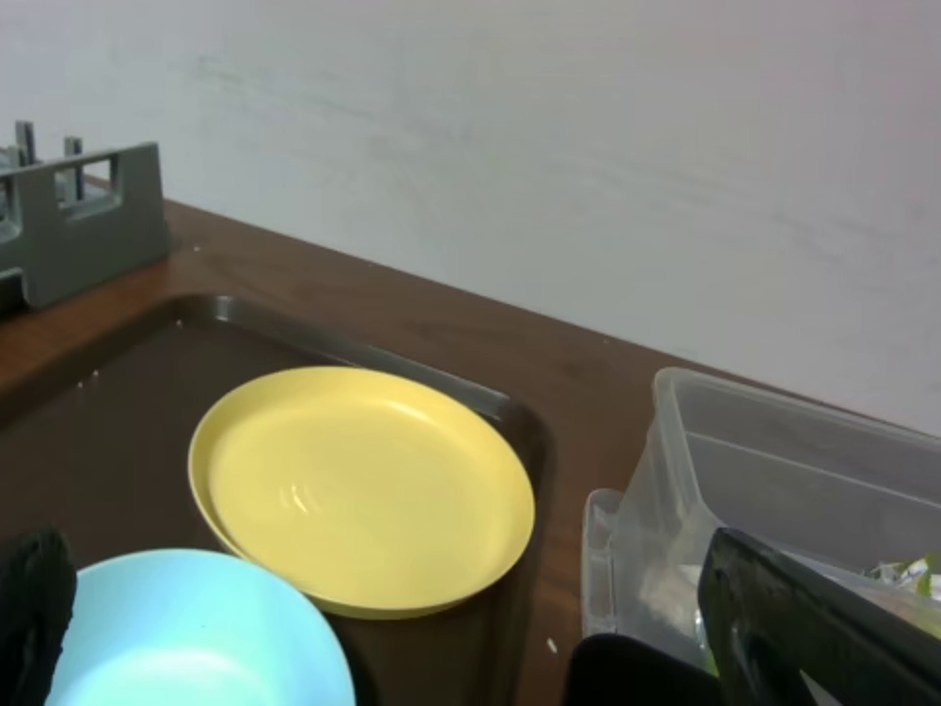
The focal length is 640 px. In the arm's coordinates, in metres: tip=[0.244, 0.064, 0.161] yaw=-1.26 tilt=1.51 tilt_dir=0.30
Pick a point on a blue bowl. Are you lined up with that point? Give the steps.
Blue bowl: at (195, 630)
Going straight down, the gripper lands: below the image
Gap right in the image ≈ -0.051 m
Gap up in the image ≈ 0.096 m
Image right, in the arm's axes = (cos(yaw), sin(yaw)) = (cos(-1.26), sin(-1.26)) = (0.306, -0.952)
Image up, in the arm's axes = (-sin(yaw), cos(yaw)) = (0.952, 0.306)
Move = gap right × image right + gap up × image up = -0.051 × (0.306, -0.952) + 0.096 × (0.952, 0.306) = (0.076, 0.078) m
New position = tip + move = (0.244, 0.064) + (0.076, 0.078) = (0.320, 0.142) m
Distance to move = √(0.076² + 0.078²) = 0.109 m
Lined up (within 0.02 m)? 0.109 ≥ 0.02, so no
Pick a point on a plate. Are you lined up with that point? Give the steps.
Plate: at (365, 491)
Going straight down, the gripper lands: below the image
Gap right in the image ≈ 0.014 m
Gap up in the image ≈ 0.207 m
Image right, in the arm's axes = (cos(yaw), sin(yaw)) = (cos(-1.26), sin(-1.26)) = (0.306, -0.952)
Image up, in the arm's axes = (-sin(yaw), cos(yaw)) = (0.952, 0.306)
Move = gap right × image right + gap up × image up = 0.014 × (0.306, -0.952) + 0.207 × (0.952, 0.306) = (0.201, 0.050) m
New position = tip + move = (0.244, 0.064) + (0.201, 0.050) = (0.445, 0.114) m
Distance to move = √(0.201² + 0.050²) = 0.207 m
Lined up (within 0.02 m)? 0.207 ≥ 0.02, so no
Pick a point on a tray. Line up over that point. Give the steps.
Tray: at (81, 471)
Going straight down, the gripper lands: below the image
Gap right in the image ≈ -0.135 m
Gap up in the image ≈ 0.191 m
Image right, in the arm's axes = (cos(yaw), sin(yaw)) = (cos(-1.26), sin(-1.26)) = (0.306, -0.952)
Image up, in the arm's axes = (-sin(yaw), cos(yaw)) = (0.952, 0.306)
Move = gap right × image right + gap up × image up = -0.135 × (0.306, -0.952) + 0.191 × (0.952, 0.306) = (0.141, 0.187) m
New position = tip + move = (0.244, 0.064) + (0.141, 0.187) = (0.385, 0.251) m
Distance to move = √(0.141² + 0.187²) = 0.234 m
Lined up already (within 0.02 m)? 0.234 ≥ 0.02, so no
